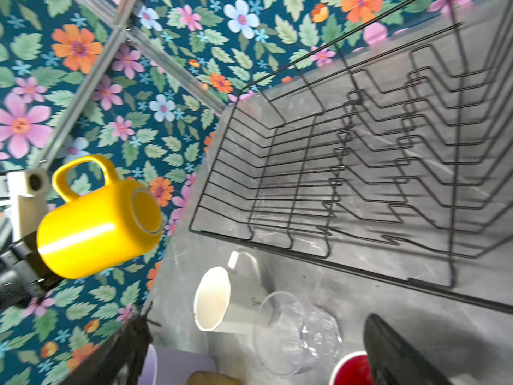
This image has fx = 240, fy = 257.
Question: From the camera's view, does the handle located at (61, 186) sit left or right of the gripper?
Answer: Left.

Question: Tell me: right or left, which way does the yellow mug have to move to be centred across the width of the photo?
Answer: Right.

